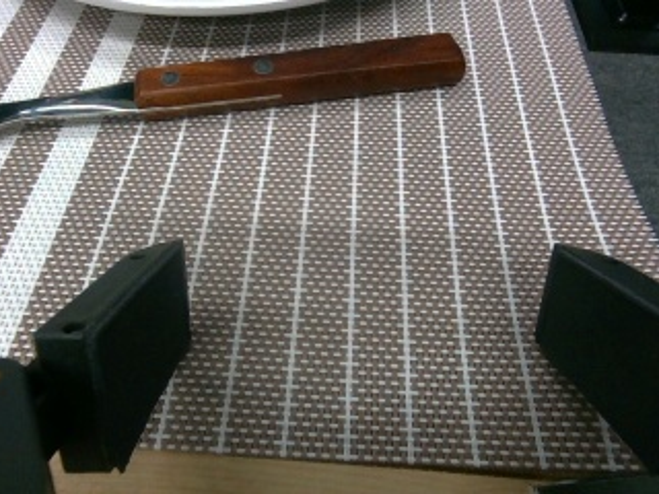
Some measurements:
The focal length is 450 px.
Estimate the distance between the camera and the surface at 476,71. Round it. I'd say 15 cm.
I'd like the distance from the camera to the surface at 569,373. Round it. It's roughly 9 cm from the lens.
Which of the surface at 369,36 and the surface at 421,299 is at the front, depth-wise? The surface at 421,299 is closer to the camera.
Tell me how far into the scene the surface at 116,38 sits, measured from the camera. Round it. Looks like 15 cm.
What's the camera's distance to the surface at 248,138? Round it. Maybe 13 cm.
the depth at the surface at 258,99? Round it. Depth: 13 cm.
What distance separates the surface at 248,138 from the surface at 369,36? Round it. ~6 cm
